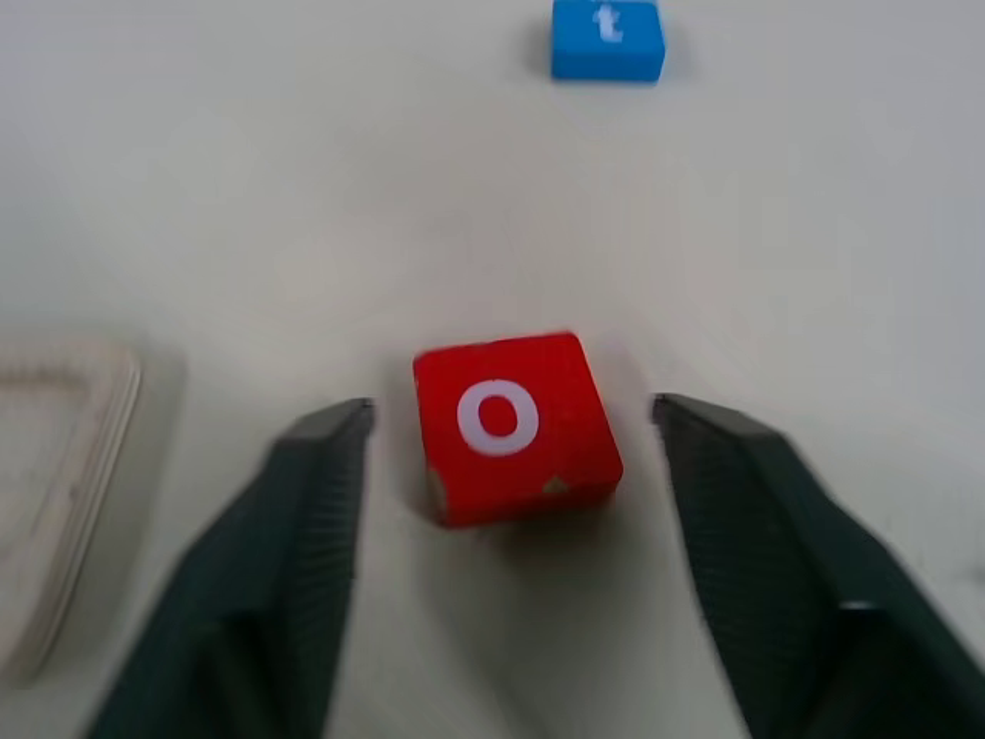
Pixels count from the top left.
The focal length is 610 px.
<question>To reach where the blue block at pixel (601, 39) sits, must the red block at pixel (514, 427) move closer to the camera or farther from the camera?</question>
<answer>Farther</answer>
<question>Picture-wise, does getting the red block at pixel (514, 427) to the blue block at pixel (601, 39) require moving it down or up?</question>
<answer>Up</answer>
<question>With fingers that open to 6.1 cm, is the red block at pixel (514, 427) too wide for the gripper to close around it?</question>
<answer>Nope</answer>
